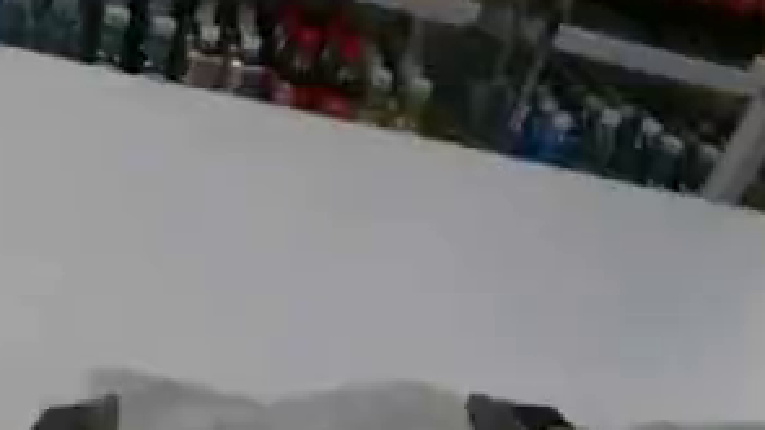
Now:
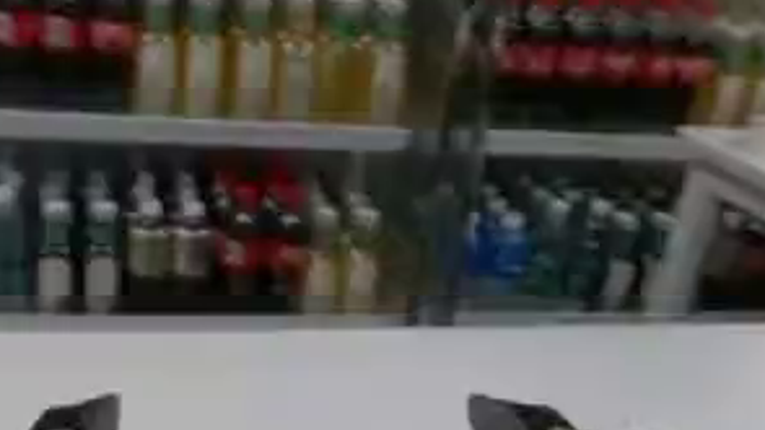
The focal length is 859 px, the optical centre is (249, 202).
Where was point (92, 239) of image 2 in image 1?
[146, 54]
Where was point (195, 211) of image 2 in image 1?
[254, 46]
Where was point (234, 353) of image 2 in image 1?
[317, 130]
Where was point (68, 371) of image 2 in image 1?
[159, 109]
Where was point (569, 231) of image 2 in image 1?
[615, 144]
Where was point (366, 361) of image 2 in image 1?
[442, 165]
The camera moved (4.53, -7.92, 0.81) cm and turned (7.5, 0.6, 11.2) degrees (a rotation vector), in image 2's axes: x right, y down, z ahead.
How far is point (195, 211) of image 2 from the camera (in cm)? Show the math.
In image 1: (254, 46)
Lens distortion: small
Without the rotation = (254, 46) rotated by (-7.5, -0.6, -11.2) degrees = (226, 162)
Shift in y = 162 - 211 = -49 px
Pixels from centre = 162 - 202 = -40 px
Depth = (focal length · move down - pixels from centre · move ahead) / shift = (859 · (-7.92) - (-40) · 0.81) / (-49) = (-6803.28 - (-32.4)) / (-49) = -6770.88 / (-49) = 138.2 cm
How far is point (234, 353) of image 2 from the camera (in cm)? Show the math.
In image 1: (317, 130)
Lens distortion: small
Without the rotation = (317, 130) rotated by (-7.5, -0.6, -11.2) degrees = (304, 231)
Shift in y = 231 - 353 = -122 px
Pixels from centre = 231 - 202 = 29 px
Depth = (focal length · move down - pixels from centre · move ahead) / shift = (859 · (-7.92) - 29 · 0.81) / (-122) = (-6803.28 - 23.49) / (-122) = -6826.77 / (-122) = 56.0 cm
